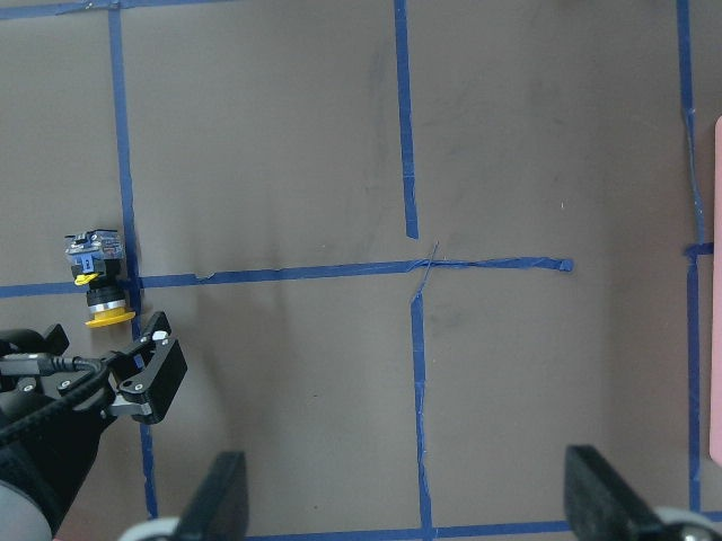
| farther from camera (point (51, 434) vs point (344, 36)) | Point (344, 36) |
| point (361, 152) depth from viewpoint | 17.4 inches |
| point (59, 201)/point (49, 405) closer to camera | Point (49, 405) |
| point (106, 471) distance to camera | 18.3 inches |
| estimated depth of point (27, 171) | 17.7 inches |
